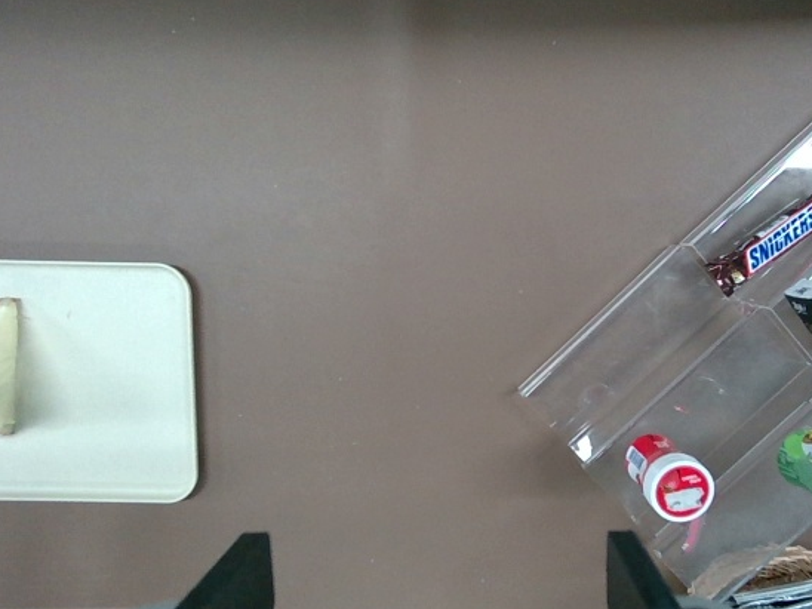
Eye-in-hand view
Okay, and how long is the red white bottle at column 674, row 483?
7.6 centimeters
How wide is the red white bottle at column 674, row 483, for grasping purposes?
4.8 centimeters
